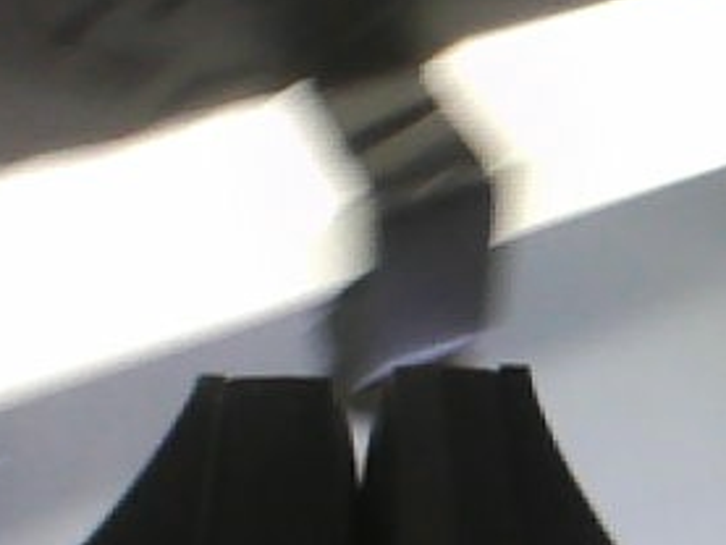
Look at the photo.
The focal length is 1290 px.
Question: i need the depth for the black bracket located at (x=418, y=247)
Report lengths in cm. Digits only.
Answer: 23.5

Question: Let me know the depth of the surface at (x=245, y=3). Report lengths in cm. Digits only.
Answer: 21.7

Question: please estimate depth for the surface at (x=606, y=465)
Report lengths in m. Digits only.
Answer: 1.155

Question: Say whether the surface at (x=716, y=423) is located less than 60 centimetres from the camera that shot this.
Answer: No.

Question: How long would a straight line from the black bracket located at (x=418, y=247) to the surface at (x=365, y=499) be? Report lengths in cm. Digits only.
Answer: 14.1

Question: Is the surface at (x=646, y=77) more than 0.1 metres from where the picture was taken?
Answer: Yes.

